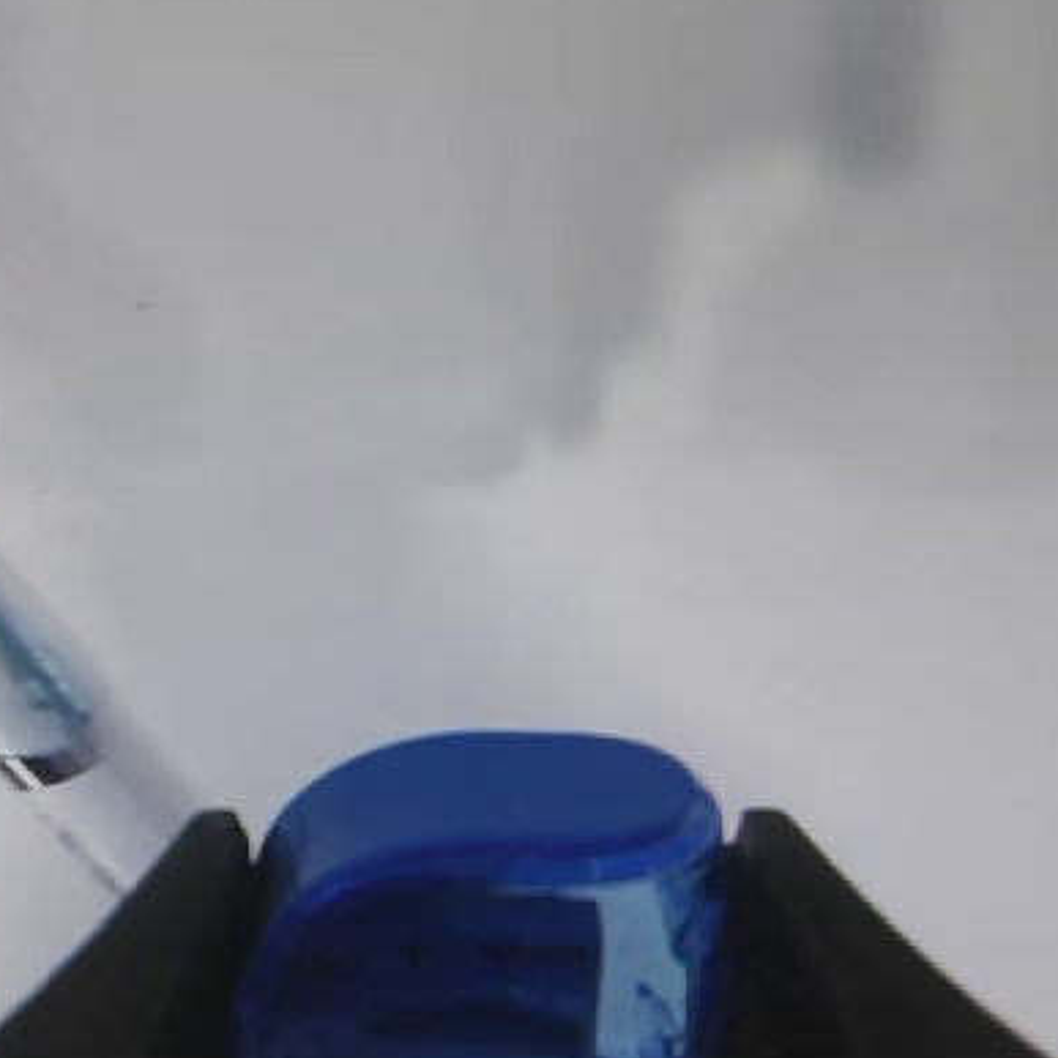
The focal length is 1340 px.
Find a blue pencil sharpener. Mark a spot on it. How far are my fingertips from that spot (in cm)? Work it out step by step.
Where the fingertips would meet: at (479, 847), depth ~ 12.1 cm
Blue pencil sharpener: at (477, 999), depth ~ 10.2 cm
Ahead = object depth - fingertip depth = 10.2 - 12.1 = -1.9 cm
Right of the fingertips ~ 0.0 cm
Down from the fingertips ~ 0.7 cm
Total distance = sqrt(ahead**2 + right**2 + down**2) = sqrt((-1.9)**2 + 0.0**2 + 0.7**2) = 2.0 cm
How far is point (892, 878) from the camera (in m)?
0.205
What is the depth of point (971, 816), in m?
0.201
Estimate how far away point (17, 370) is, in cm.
18.0
